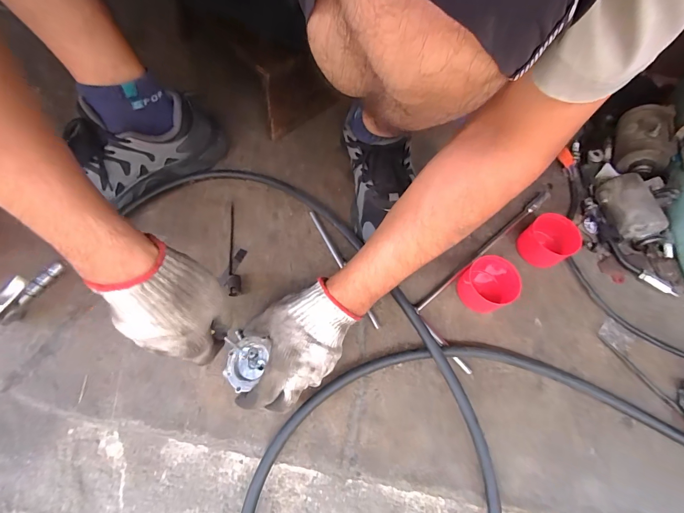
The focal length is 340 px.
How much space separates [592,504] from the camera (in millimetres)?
380

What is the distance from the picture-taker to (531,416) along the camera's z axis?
41.8 centimetres

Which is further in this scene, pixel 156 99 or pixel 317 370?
pixel 156 99

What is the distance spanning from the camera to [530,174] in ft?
0.927

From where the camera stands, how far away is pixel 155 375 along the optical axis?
0.404 meters

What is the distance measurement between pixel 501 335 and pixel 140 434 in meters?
0.460

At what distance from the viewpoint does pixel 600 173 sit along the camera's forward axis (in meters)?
0.582

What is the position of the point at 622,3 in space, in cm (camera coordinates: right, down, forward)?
(14.3, -12.8, 17.2)

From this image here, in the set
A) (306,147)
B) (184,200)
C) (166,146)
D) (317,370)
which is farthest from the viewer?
(306,147)

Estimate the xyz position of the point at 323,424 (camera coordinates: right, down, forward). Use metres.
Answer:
(-0.022, 0.196, 0.396)

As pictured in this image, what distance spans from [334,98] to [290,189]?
0.212m

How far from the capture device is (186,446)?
38.8 cm

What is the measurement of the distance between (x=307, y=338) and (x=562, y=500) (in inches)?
13.36

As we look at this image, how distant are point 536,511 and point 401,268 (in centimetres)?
31.0

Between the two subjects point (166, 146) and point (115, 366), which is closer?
point (115, 366)

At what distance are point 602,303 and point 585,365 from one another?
101mm

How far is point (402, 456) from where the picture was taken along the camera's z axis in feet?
1.257

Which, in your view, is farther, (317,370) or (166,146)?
(166,146)

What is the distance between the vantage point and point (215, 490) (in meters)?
0.377

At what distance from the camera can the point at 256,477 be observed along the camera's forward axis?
36.4 cm

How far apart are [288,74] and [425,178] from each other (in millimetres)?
309

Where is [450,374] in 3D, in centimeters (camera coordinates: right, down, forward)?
(12.6, 13.8, 39.6)

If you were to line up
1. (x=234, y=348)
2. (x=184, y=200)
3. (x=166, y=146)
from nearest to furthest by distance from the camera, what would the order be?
1. (x=234, y=348)
2. (x=166, y=146)
3. (x=184, y=200)
